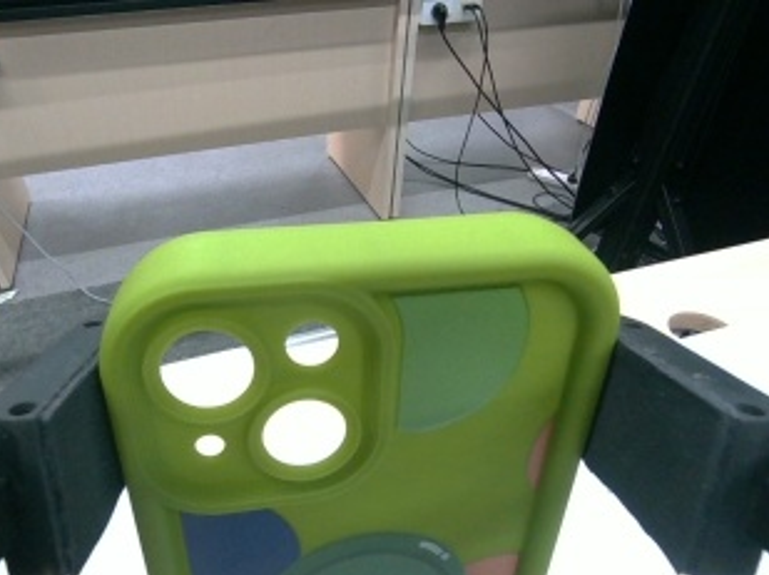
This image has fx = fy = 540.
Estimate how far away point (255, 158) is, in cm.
218.4
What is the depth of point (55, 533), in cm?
6.4
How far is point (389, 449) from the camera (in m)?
0.077
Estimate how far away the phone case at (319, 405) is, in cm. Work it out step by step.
Physical size: about 6.7 cm
Edge pixels: (110, 405), (593, 405)
Size in the image = 593 - 110 = 483 px
Distance from the camera = focal length * physical size / size in the image = 540 * 6.7 / 483 = 7.5 cm
